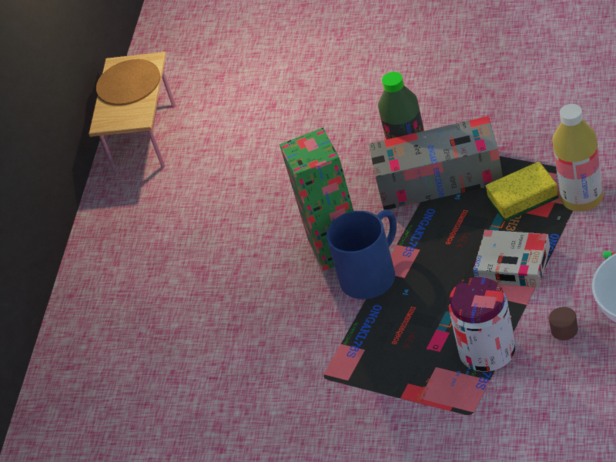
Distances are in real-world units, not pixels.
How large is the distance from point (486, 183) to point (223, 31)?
61.6cm

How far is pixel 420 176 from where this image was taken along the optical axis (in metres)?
2.516

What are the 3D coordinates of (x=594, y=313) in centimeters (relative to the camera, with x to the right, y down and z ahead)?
(38.5, 11.0, 234.3)

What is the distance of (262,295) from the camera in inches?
98.07

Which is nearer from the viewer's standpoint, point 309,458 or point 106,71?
point 309,458

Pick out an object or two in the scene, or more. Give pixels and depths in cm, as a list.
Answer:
- cylinder [563, 323]: 230.5 cm
- box [316, 187]: 238.8 cm

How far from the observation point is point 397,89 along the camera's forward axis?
251.1 centimetres

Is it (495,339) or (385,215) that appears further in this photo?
(385,215)

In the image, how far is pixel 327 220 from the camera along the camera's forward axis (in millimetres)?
2436

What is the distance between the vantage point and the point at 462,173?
2.522 m

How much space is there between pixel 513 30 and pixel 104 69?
651 millimetres

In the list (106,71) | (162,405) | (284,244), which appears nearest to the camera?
(162,405)

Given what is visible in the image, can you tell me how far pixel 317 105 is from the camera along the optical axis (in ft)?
9.013

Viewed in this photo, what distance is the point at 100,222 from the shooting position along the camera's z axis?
104.90 inches

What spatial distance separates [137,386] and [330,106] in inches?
23.13

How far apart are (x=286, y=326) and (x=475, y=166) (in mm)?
360

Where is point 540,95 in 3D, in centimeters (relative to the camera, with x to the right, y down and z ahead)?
(35.3, -20.6, 265.8)

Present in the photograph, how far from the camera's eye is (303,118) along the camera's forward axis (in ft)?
8.965
